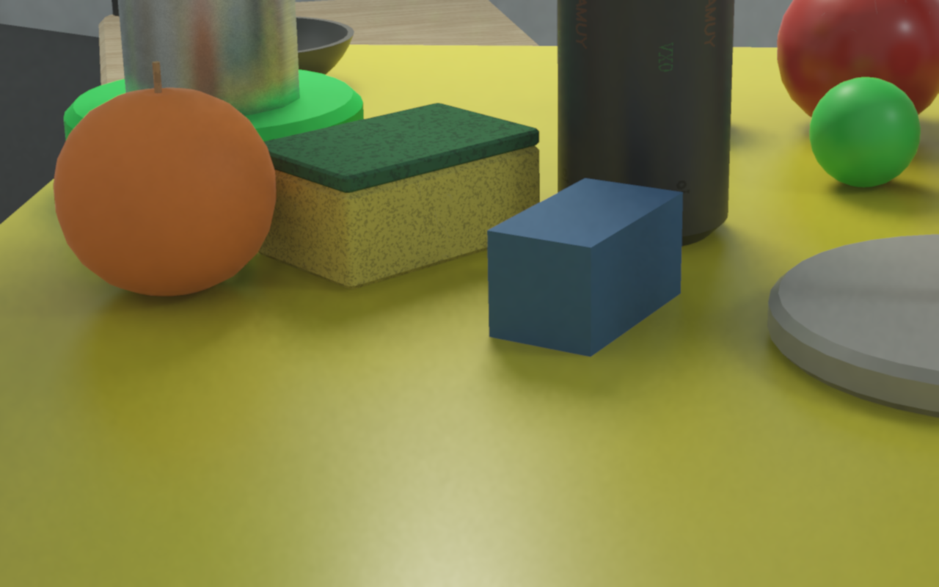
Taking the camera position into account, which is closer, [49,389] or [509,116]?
[49,389]

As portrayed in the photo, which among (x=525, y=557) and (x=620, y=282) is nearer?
(x=525, y=557)

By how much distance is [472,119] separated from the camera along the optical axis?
68.2cm

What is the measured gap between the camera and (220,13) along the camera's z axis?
70.2cm

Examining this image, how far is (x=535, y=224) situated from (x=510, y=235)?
1.3 centimetres

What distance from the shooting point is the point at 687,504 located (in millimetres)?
472

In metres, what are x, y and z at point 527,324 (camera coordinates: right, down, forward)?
(0.018, 0.010, 0.577)

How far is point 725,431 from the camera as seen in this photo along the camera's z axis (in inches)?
20.23

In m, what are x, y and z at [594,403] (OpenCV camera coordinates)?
(0.036, 0.032, 0.534)

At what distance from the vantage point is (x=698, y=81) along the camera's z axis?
2.108 feet

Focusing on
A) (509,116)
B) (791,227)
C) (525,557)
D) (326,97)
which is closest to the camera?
(525,557)

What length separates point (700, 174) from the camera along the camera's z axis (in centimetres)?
65.5

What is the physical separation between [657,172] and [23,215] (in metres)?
0.249

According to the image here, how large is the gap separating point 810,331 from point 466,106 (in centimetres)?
35.2

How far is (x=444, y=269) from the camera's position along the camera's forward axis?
0.648 m

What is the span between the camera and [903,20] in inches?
30.46

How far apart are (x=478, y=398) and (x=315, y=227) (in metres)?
0.122

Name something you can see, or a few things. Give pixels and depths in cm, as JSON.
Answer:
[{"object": "sponge", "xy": [397, 191], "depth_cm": 63.0}]
